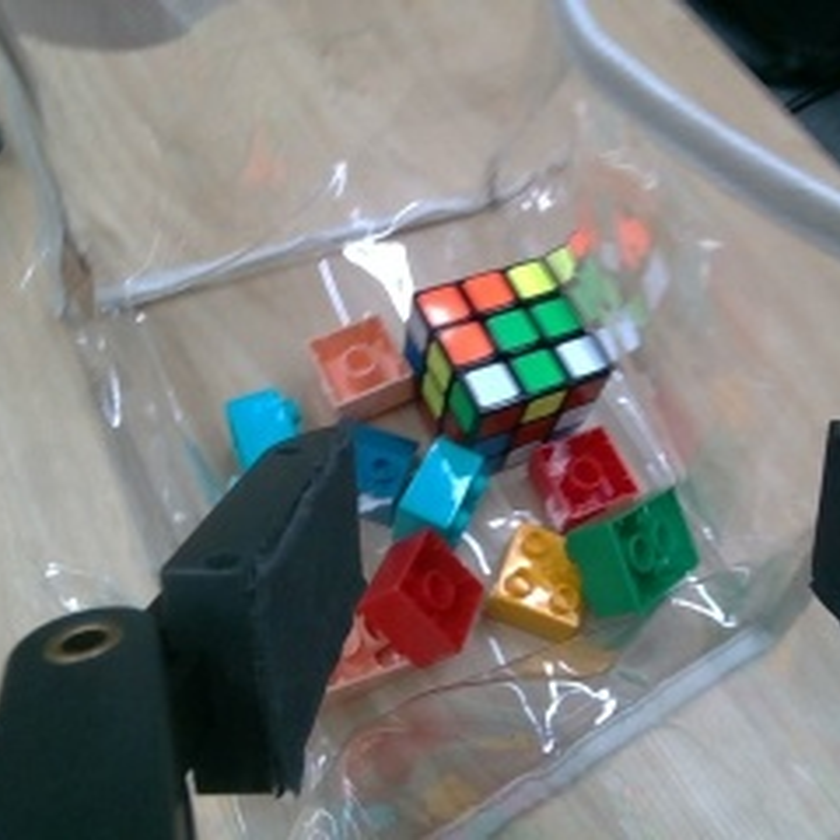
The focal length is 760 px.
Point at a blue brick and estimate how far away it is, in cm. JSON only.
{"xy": [442, 484], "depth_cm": 26.3}
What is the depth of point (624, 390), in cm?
34.2
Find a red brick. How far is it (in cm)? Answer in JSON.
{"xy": [421, 593], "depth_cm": 24.3}
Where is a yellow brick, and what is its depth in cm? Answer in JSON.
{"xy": [537, 582], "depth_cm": 27.0}
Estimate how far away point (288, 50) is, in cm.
40.5
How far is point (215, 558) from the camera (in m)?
0.067
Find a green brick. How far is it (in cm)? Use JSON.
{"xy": [635, 554], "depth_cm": 26.1}
